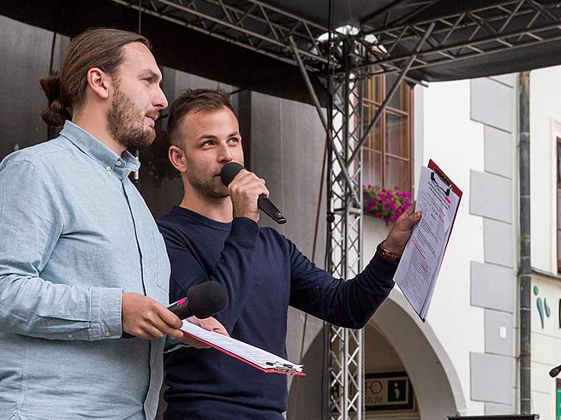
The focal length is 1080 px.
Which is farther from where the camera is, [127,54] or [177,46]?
[177,46]

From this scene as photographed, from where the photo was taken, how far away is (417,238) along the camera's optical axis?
247 cm

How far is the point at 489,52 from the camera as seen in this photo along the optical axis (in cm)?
724

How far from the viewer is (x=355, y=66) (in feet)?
24.4

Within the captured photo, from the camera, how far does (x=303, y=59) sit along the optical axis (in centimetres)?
759

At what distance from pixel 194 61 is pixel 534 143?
5595 mm

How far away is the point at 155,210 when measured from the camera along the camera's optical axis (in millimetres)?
6787

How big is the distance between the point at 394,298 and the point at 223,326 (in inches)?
300

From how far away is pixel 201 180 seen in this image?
2.52 m

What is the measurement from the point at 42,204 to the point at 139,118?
0.27 metres

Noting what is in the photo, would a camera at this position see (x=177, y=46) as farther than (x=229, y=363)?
Yes

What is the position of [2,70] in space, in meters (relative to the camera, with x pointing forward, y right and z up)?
(6.29, -1.61, 0.81)

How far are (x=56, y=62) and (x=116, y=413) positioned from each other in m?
5.01

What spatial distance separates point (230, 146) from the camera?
254 centimetres

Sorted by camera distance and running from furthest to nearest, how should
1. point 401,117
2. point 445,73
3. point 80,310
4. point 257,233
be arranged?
point 401,117
point 445,73
point 257,233
point 80,310

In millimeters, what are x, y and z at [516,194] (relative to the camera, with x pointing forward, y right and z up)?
(11340, 2489, 162)

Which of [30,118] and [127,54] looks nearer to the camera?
[127,54]

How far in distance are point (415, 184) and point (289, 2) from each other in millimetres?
3411

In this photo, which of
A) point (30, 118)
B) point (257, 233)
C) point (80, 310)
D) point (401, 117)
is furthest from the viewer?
point (401, 117)

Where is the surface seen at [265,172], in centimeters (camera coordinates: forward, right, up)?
(760, -10, 27)

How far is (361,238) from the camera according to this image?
7279mm

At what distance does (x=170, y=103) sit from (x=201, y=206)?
4698 millimetres

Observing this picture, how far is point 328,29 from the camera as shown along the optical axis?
705 cm
